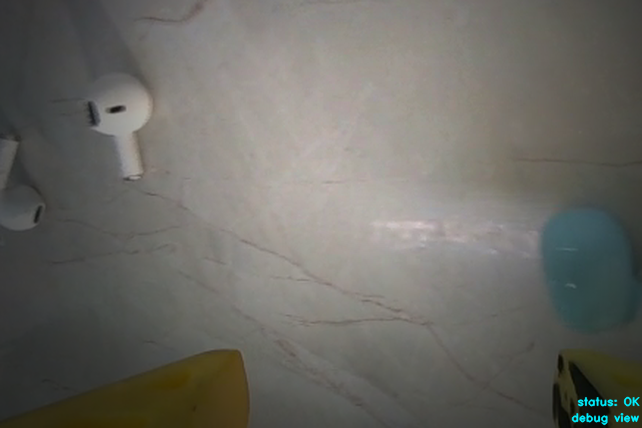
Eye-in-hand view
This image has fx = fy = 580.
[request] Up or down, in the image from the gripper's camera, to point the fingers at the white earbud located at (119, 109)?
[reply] up
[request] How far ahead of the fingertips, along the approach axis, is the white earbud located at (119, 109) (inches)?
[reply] 2.6
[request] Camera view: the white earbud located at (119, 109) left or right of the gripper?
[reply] left
